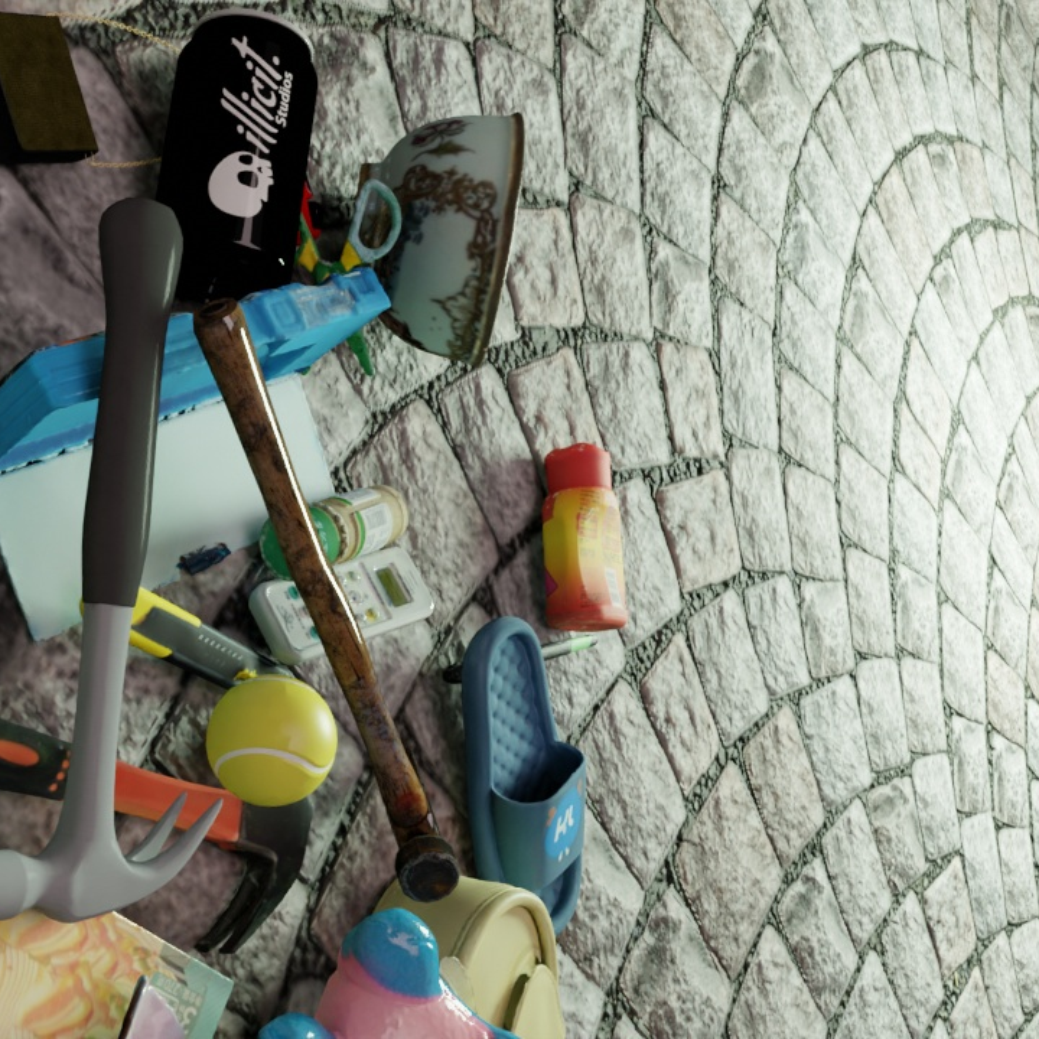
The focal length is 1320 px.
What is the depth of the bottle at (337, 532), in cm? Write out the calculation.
Edges: (260, 554), (406, 505)
Real size across the view ≈ 9.0 cm
Apparent size = √((406 − 260)² + (554 − 505)²) = 154 px
Distance = focal length × real size ÷ apparent size = 1320 × 9.0 ÷ 154 = 77.1 cm
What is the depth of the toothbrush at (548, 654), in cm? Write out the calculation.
Edges: (441, 677), (596, 636)
Real size across the view ≈ 11.1 cm
Apparent size = √((596 − 441)² + (677 − 636)²) = 160 px
Distance = focal length × real size ÷ apparent size = 1320 × 11.1 ÷ 160 = 91.6 cm
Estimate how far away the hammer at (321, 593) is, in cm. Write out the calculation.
Edges: (215, 300), (439, 901)
Real size across the view ≈ 33.1 cm
Apparent size = √((439 − 215)² + (901 − 300)²) = 641 px
Distance = focal length × real size ÷ apparent size = 1320 × 33.1 ÷ 641 = 68.2 cm
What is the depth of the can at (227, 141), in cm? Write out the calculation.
Edges: (254, 11), (212, 301)
Real size across the view ≈ 16.3 cm
Apparent size = √((254 − 212)² + (301 − 11)²) = 293 px
Distance = focal length × real size ÷ apparent size = 1320 × 16.3 ÷ 293 = 73.4 cm
